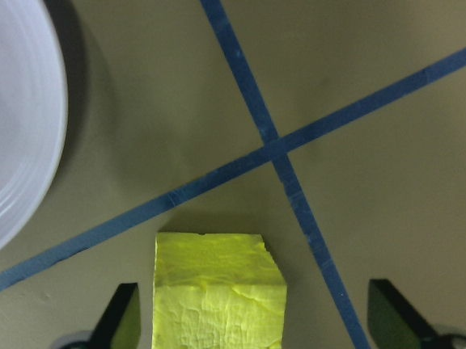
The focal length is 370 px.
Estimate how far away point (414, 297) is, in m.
0.247
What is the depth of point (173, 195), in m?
0.214
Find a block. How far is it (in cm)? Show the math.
Position in the image: (220, 284)
Opposite edges: (154, 290), (285, 292)
Span in the image = sqrt((285 - 154)**2 + (292 - 290)**2) = 131 px
Physical span ~ 5.8 cm
Distance = focal length * physical span / span in the image = 370 * 5.8 / 131 = 16.4 cm
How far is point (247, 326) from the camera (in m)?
0.169
